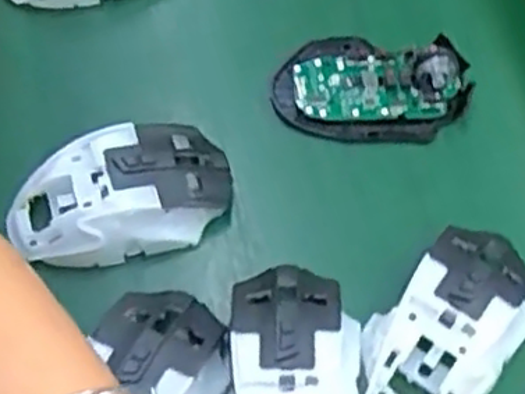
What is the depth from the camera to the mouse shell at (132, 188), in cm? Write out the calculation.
Edge pixels: (6, 221), (230, 169)
Actual span across the line of sight ≈ 12.2 cm
Span in pixels = sqrt((230 - 6)^2 + (221 - 169)^2) = 230 px
Focal length ≈ 840 px
Distance from the camera = focal length * actual span / span in pixels = 840 * 12.2 / 230 = 44.6 cm
